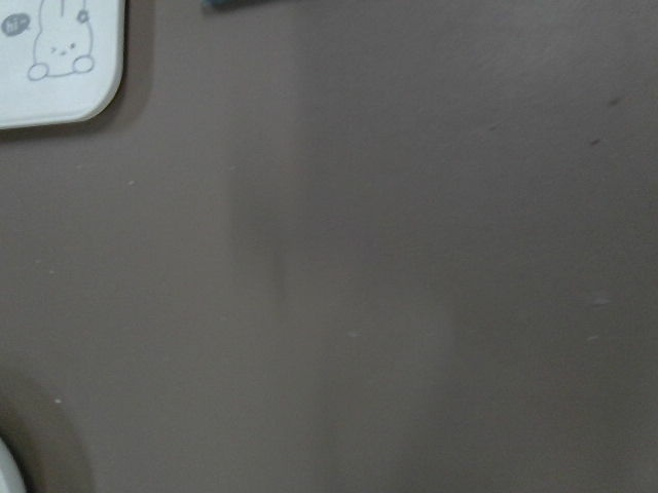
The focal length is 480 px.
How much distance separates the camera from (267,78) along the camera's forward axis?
279mm

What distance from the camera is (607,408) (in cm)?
22.2

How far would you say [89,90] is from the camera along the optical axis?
315 millimetres

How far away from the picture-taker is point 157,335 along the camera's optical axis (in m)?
0.299

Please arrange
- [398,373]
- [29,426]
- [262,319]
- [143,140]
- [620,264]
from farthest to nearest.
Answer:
[29,426] > [143,140] > [262,319] > [398,373] > [620,264]

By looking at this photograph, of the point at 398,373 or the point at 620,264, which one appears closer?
the point at 620,264

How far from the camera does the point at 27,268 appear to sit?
334mm

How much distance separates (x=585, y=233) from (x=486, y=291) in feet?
0.173

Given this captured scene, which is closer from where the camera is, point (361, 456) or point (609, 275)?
point (609, 275)

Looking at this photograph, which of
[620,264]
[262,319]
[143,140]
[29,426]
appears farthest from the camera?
[29,426]

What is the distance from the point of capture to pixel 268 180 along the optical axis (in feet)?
0.911

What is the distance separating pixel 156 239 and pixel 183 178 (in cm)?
4.3

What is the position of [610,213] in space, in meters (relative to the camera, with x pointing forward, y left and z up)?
(0.221, -0.131, 0.015)

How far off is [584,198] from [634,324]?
62mm

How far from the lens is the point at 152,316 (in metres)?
0.301

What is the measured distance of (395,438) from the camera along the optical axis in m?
0.253

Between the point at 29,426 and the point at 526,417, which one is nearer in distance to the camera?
the point at 526,417

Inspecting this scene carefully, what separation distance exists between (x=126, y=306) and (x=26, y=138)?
148 mm

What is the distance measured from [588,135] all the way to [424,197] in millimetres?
82

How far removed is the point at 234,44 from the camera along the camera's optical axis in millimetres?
286

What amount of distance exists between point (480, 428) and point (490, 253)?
8.9cm

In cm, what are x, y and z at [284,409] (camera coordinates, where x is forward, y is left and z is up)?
(27.3, 2.6, -9.5)

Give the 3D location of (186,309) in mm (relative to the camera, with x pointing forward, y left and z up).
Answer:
(294, 89, -40)
